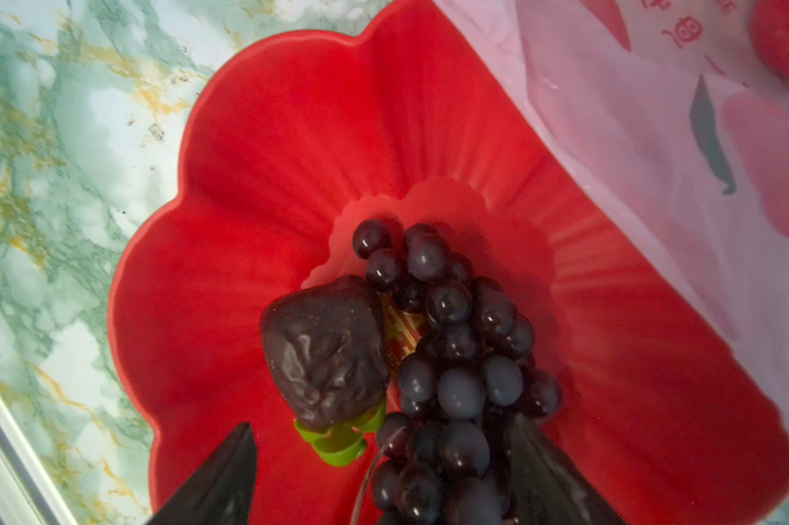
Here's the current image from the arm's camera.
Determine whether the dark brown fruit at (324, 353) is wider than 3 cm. Yes
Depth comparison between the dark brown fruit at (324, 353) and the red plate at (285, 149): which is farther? The red plate
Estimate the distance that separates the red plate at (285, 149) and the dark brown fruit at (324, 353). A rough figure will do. Roughly 3 in
